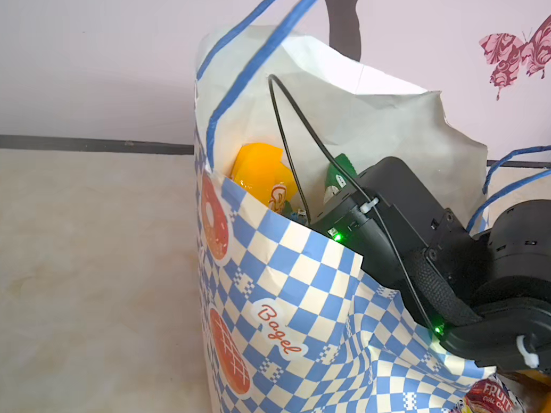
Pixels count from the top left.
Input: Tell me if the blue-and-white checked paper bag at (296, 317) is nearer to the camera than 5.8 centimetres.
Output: No.
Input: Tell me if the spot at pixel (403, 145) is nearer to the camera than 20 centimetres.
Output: No.
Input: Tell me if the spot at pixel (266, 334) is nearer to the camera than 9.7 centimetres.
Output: No.
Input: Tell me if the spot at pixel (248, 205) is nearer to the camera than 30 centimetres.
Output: Yes.
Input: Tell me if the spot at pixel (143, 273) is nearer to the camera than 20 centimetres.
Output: No.
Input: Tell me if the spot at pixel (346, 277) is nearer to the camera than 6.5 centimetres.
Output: No.
